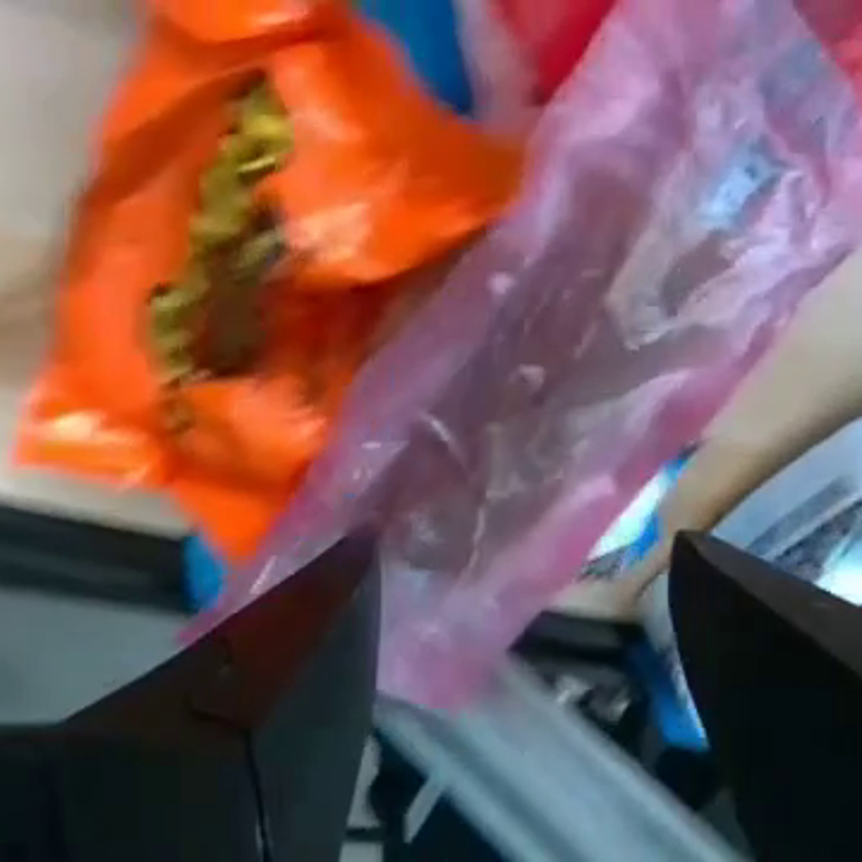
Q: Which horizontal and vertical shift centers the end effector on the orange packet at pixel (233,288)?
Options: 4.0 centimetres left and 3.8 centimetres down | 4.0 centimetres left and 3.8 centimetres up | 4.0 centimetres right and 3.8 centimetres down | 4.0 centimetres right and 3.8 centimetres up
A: 4.0 centimetres left and 3.8 centimetres up
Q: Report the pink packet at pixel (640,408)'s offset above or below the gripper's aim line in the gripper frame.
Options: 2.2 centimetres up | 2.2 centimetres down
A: 2.2 centimetres up
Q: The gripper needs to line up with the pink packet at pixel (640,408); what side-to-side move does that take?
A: 1.3 centimetres right.
